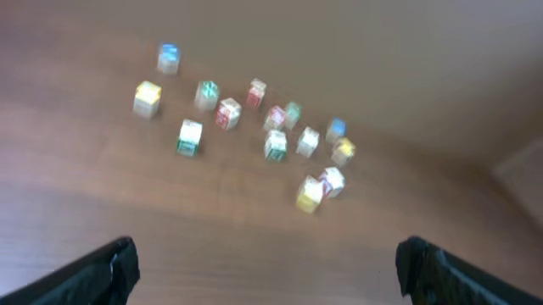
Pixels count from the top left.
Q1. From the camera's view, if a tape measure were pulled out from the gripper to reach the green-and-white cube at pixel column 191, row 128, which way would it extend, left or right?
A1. left

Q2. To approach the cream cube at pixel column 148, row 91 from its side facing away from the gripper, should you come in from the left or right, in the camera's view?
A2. left

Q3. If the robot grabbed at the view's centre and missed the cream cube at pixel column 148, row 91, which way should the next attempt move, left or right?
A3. left

